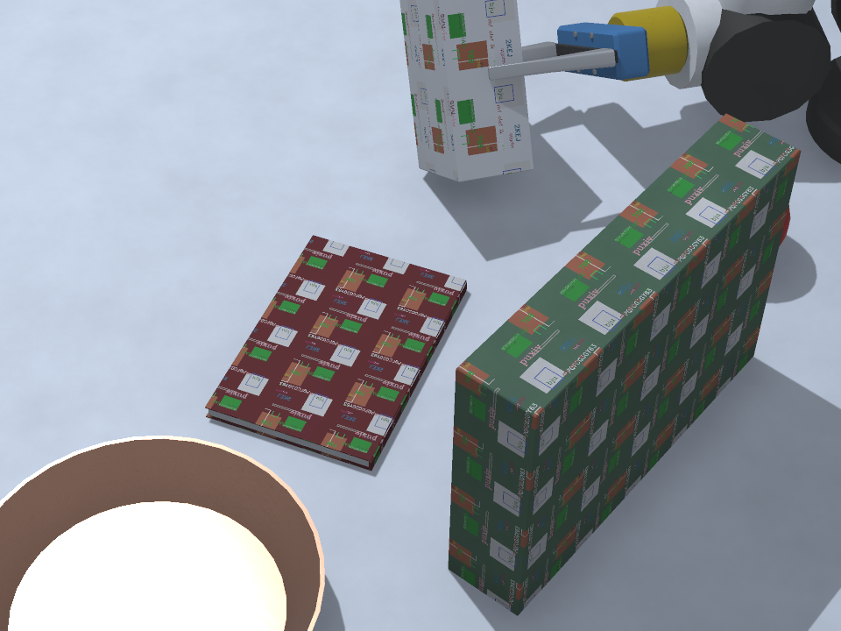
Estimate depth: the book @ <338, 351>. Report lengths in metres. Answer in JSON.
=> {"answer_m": 1.31}
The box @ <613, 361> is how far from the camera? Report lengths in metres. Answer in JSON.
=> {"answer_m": 1.08}
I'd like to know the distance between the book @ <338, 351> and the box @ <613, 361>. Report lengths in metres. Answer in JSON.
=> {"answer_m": 0.30}
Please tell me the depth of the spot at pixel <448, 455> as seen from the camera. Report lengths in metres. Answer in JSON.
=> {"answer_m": 1.26}
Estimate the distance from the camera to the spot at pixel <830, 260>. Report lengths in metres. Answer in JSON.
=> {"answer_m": 1.40}
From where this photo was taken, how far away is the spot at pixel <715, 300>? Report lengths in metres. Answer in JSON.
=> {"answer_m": 1.18}
